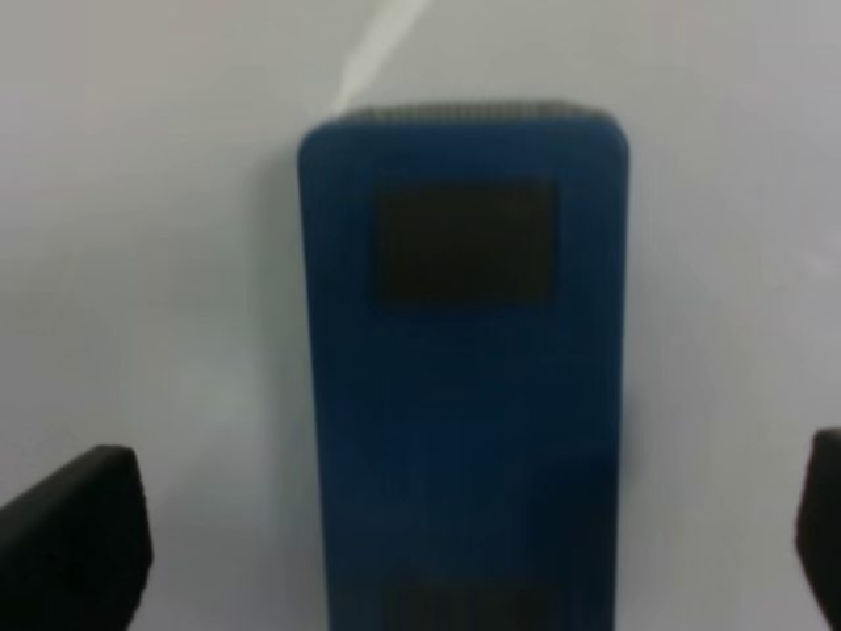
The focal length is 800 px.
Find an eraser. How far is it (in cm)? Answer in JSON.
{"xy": [463, 381], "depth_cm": 12.8}
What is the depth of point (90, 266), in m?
0.150
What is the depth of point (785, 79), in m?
0.139
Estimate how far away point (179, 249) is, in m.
0.149
